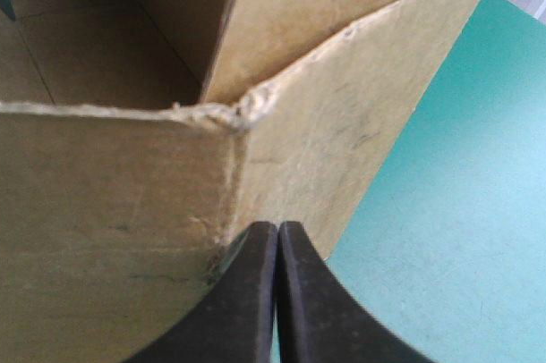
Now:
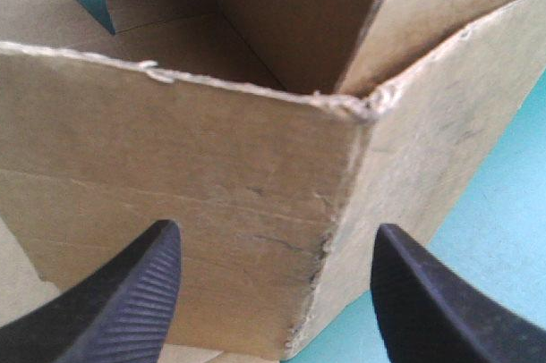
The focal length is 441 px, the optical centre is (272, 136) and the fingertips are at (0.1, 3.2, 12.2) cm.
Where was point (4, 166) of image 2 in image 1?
out of view
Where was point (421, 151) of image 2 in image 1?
[317, 158]
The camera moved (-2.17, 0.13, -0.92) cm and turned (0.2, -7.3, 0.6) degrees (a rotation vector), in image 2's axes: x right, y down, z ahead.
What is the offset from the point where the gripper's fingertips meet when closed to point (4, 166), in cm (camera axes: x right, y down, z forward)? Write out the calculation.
In image 1: out of view, so can't triangulate
Estimated depth ≈ 12.9 cm
Right of the camera = (x - centre x) × depth / focal length = (4 - 272) × 12.9 / 441 = -7.8 cm
Down from the camera = (y - centre y) × depth / focal length = (166 - 136) × 12.9 / 441 = 0.9 cm
Offset = (right, down, depth) - fingertips = (-7.8, 0.9, 12.9) - (0.1, 3.2, 12.2) = (-7.9, -2.3, 0.7) cm
Would the fingertips close on that exact spot? no
